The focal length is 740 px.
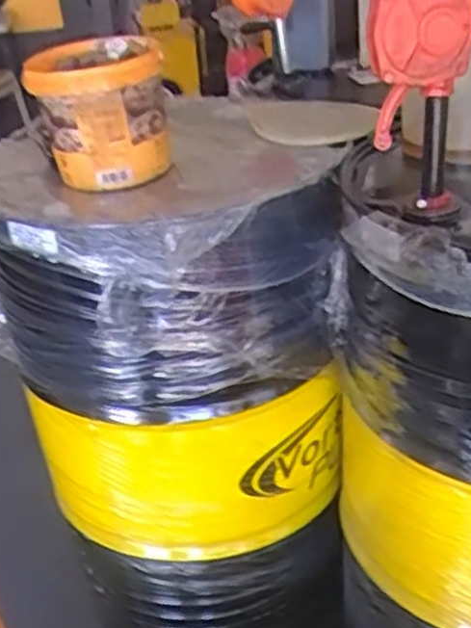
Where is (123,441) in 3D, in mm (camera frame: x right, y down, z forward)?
(-166, 191, 1081)

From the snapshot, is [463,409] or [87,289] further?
[87,289]

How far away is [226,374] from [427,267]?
34.6 cm

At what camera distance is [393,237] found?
808 mm

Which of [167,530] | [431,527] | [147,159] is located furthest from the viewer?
[167,530]

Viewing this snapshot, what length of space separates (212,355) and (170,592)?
0.48 meters

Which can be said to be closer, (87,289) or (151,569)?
(87,289)

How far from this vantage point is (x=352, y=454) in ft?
3.44

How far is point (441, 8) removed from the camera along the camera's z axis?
756 mm

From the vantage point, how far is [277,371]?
103.4 cm

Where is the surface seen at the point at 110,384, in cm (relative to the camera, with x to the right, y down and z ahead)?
(-17.4, 10.0, 102.3)

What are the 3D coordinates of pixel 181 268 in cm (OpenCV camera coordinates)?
(-6.5, -5.3, 90.9)

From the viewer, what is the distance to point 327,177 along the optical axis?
0.98m

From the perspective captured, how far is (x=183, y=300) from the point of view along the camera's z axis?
951 mm

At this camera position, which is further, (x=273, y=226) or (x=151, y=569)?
(x=151, y=569)

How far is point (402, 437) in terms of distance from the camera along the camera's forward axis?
2.974 feet

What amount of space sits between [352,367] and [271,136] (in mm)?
386

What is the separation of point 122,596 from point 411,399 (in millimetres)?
685

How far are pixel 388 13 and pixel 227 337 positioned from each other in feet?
1.40

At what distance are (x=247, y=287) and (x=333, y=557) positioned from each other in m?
0.59

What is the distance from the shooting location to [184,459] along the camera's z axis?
1088 millimetres

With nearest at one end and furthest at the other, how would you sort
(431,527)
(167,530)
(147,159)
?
(431,527)
(147,159)
(167,530)

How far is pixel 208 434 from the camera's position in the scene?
1.08 meters
